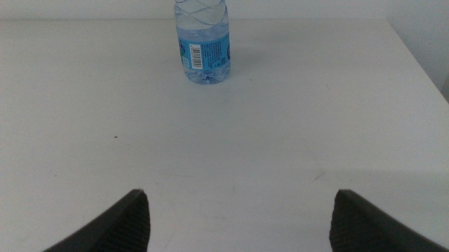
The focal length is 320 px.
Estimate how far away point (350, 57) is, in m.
0.454
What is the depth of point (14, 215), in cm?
27.1
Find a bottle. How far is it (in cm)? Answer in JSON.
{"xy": [200, 14], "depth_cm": 36.7}
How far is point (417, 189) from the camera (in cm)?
27.1
